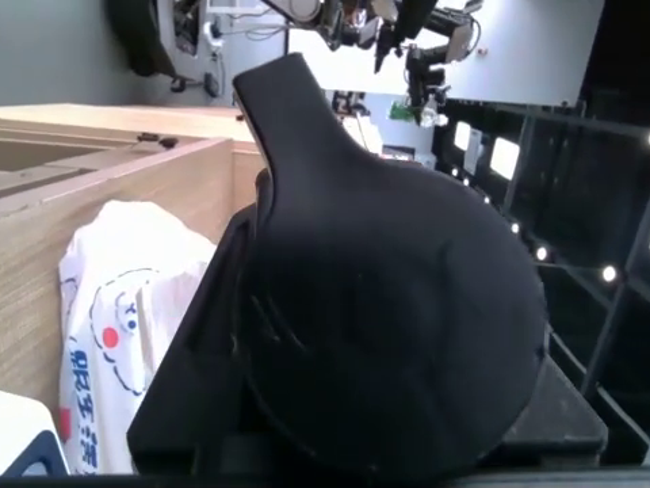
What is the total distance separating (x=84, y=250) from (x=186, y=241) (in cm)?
9.4

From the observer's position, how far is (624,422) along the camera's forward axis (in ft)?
12.20

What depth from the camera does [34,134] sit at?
30.12 inches

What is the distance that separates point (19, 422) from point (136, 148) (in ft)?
1.54

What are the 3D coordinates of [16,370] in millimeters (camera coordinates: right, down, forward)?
(-205, 84, 280)

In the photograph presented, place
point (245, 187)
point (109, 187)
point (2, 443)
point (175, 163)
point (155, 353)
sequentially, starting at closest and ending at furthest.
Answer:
point (2, 443)
point (155, 353)
point (109, 187)
point (175, 163)
point (245, 187)

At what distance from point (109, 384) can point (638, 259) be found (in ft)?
14.44

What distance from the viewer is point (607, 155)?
4202mm

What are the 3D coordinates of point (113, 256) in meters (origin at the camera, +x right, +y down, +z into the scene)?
(-0.158, 0.009, 0.319)

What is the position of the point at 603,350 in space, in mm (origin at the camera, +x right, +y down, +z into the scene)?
(2368, 907, 3954)

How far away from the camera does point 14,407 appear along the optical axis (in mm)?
223

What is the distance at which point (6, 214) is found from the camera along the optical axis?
0.25 m

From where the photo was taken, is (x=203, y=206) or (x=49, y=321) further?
(x=203, y=206)

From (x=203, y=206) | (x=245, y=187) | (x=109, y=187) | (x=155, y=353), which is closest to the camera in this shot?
(x=155, y=353)

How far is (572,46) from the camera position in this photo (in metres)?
4.38

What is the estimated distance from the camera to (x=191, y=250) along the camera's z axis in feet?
1.26

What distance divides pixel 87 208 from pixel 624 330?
448.4cm

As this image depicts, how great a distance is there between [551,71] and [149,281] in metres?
5.05

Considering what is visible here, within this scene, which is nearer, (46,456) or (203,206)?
(46,456)

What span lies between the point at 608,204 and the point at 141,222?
15.288ft

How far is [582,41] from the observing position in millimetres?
4374

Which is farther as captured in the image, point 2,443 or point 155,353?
point 155,353

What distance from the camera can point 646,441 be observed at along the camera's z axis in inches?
139.07
